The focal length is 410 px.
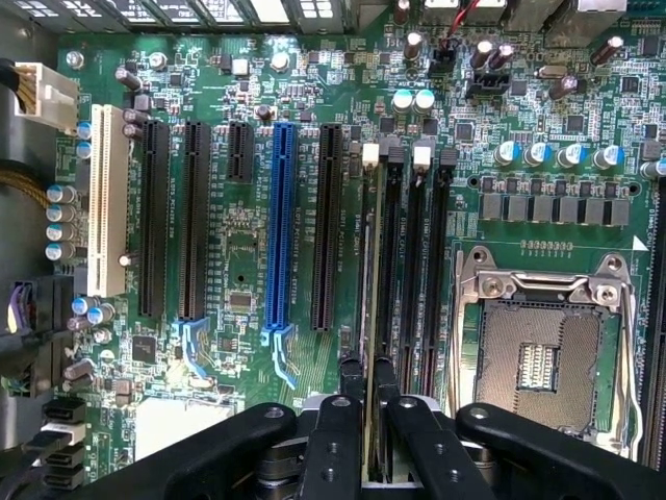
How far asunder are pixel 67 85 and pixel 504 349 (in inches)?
9.08

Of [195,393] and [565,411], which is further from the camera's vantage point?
[195,393]

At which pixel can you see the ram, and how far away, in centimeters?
(369, 271), 18.3 centimeters

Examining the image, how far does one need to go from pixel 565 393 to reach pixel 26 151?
0.268 meters

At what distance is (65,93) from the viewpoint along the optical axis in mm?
185

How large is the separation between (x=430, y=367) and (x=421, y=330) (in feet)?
0.053

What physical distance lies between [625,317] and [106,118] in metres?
0.239

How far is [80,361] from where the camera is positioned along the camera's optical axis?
19.8 cm

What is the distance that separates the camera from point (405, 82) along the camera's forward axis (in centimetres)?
17.9

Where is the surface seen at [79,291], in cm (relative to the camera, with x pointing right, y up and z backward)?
(-12.1, -1.7, -19.5)

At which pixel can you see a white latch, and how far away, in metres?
(369, 155), 0.164 metres

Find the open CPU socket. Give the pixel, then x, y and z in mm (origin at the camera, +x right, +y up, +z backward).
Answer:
(541, 350), at (91, -42, -177)

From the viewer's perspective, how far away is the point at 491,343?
178 millimetres

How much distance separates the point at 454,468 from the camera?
77 mm

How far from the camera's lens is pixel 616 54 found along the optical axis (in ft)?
0.557

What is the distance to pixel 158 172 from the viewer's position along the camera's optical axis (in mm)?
186

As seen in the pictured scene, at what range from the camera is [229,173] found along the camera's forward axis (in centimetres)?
18.0

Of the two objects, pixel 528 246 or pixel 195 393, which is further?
pixel 195 393

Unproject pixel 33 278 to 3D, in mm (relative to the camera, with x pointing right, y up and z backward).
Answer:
(-133, -11, -180)
